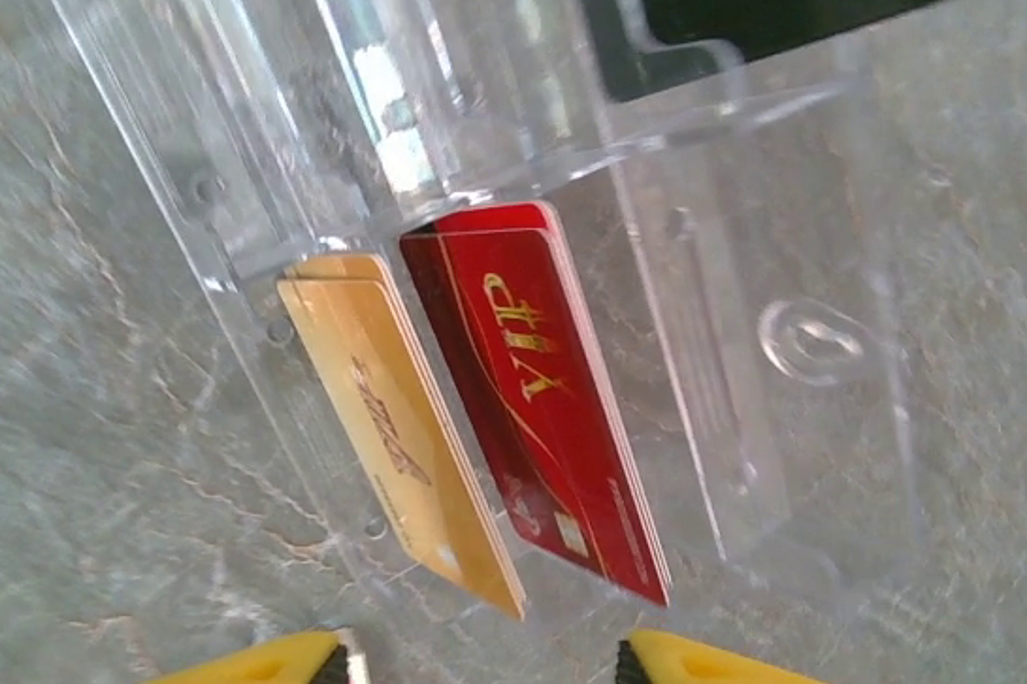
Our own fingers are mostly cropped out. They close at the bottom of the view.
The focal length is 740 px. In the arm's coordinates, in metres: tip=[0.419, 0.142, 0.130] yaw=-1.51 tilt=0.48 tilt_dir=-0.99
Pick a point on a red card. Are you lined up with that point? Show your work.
Red card: at (496, 279)
Going straight down, the gripper lands at: (306, 435)
Gap right in the picture ≈ 0.028 m
Gap up in the picture ≈ 0.043 m
Picture right, in the arm's axes = (cos(yaw), sin(yaw)) = (cos(-1.51), sin(-1.51)) = (0.061, -0.998)
Picture up, in the arm's axes = (-sin(yaw), cos(yaw)) = (0.998, 0.061)
Move = gap right × picture right + gap up × picture up = 0.028 × (0.061, -0.998) + 0.043 × (0.998, 0.061) = (0.045, -0.025) m
Goal = tip + move = (0.419, 0.142) + (0.045, -0.025) = (0.464, 0.117) m
Distance to move = √(0.045² + (-0.025)²) = 0.051 m
Lined up (within 0.02 m)? 0.051 ≥ 0.02, so no
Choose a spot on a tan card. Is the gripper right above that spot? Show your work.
Tan card: at (379, 385)
Going straight down, the gripper lands at: (306, 435)
Gap right in the picture ≈ 0.009 m
Gap up in the picture ≈ 0.020 m
Picture right, in the arm's axes = (cos(yaw), sin(yaw)) = (cos(-1.51), sin(-1.51)) = (0.061, -0.998)
Picture up, in the arm's axes = (-sin(yaw), cos(yaw)) = (0.998, 0.061)
Move = gap right × picture right + gap up × picture up = 0.009 × (0.061, -0.998) + 0.020 × (0.998, 0.061) = (0.021, -0.008) m
Goal = tip + move = (0.419, 0.142) + (0.021, -0.008) = (0.440, 0.134) m
Distance to move = √(0.021² + (-0.008)²) = 0.022 m
Lined up (within 0.02 m)? 0.022 ≥ 0.02, so no
